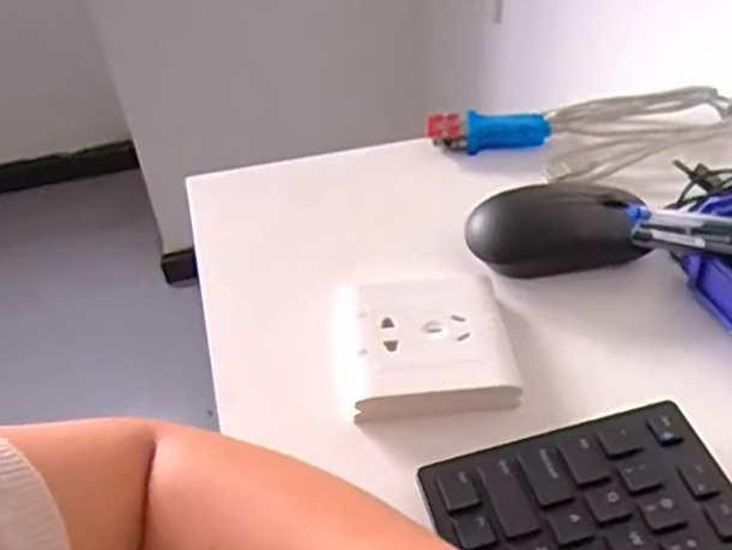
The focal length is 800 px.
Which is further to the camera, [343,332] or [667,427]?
[343,332]

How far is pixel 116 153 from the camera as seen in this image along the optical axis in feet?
5.80

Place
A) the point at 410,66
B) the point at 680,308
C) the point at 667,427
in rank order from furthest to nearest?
the point at 410,66, the point at 680,308, the point at 667,427

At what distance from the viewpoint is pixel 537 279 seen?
46.8cm

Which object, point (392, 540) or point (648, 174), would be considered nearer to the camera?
point (392, 540)

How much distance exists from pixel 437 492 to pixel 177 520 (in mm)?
124

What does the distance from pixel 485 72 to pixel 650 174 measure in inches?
22.08

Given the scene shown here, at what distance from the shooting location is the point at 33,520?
0.24 m

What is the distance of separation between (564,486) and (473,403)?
0.216 ft

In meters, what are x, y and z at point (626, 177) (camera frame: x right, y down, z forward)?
(0.173, -0.065, 0.539)

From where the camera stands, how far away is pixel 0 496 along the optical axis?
24.0 centimetres

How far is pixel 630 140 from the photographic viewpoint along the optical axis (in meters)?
0.56

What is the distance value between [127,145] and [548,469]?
154.9 cm

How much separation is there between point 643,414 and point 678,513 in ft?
0.17

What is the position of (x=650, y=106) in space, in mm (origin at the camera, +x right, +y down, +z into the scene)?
(200, -118, 572)

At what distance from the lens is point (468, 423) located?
0.40 metres

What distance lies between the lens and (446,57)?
3.377 ft

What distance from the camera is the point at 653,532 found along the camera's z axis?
1.079ft

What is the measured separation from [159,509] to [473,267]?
23.9 cm

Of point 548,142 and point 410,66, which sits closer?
point 548,142

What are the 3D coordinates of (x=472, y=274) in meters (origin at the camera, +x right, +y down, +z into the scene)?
(0.060, 0.000, 0.454)

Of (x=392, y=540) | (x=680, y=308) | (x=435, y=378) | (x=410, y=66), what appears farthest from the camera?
(x=410, y=66)

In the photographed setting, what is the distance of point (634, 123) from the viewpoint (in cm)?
57.0
